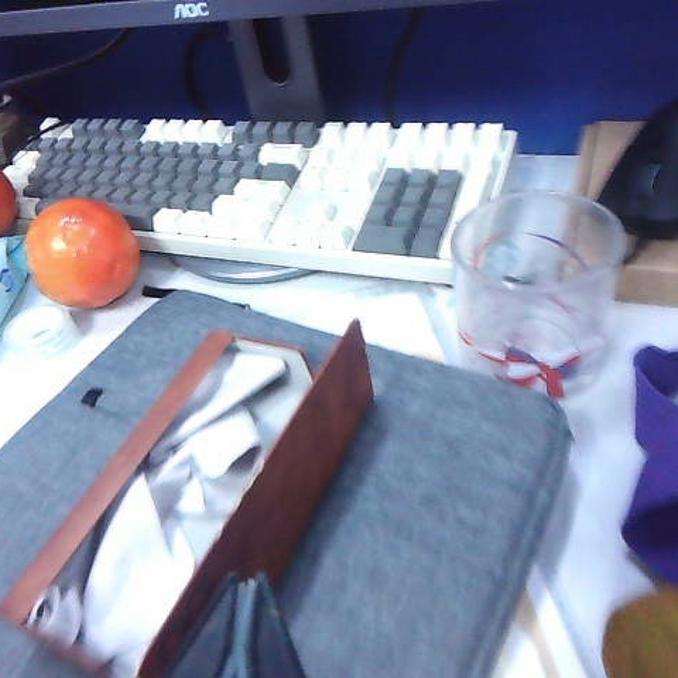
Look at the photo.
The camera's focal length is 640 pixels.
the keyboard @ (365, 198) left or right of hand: right
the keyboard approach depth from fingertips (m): 0.372
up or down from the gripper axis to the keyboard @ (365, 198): down
